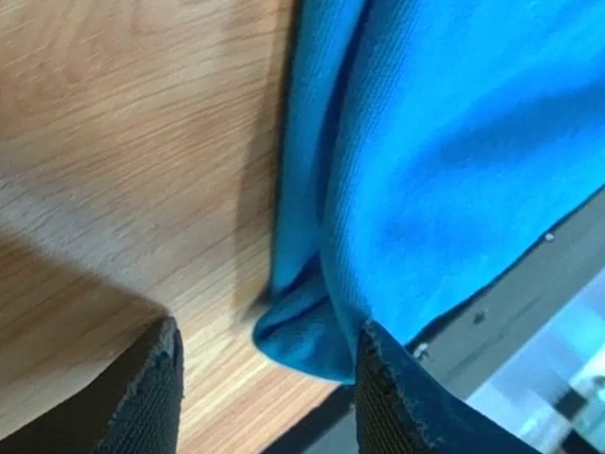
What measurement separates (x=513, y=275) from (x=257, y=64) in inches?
8.85

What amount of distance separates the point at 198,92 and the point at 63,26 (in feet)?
0.088

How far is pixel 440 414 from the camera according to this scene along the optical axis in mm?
103

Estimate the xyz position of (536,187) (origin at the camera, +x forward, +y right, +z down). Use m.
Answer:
(0.179, 0.047, -0.008)

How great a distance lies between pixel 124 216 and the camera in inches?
4.65

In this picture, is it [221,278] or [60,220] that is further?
[221,278]

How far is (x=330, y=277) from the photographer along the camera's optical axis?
14.6cm

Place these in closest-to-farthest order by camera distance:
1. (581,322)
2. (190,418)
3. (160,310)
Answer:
1. (160,310)
2. (190,418)
3. (581,322)

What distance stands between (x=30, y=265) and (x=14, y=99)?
28 millimetres

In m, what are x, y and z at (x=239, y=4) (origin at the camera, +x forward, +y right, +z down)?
(0.106, -0.008, -0.027)

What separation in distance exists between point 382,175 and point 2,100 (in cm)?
6.7

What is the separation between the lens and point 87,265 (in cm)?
11.9

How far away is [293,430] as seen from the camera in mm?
266

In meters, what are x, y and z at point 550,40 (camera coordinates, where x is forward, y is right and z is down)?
(0.159, 0.045, -0.034)

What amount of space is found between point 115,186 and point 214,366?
73mm

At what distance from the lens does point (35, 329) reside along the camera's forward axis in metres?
0.120

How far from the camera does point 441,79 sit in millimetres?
134

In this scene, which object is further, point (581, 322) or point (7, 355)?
point (581, 322)

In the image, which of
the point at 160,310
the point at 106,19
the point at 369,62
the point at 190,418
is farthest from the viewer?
the point at 190,418

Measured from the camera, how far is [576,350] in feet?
2.036

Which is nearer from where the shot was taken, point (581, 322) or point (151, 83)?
point (151, 83)

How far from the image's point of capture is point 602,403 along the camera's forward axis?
13.159ft

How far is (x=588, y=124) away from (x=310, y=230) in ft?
0.241
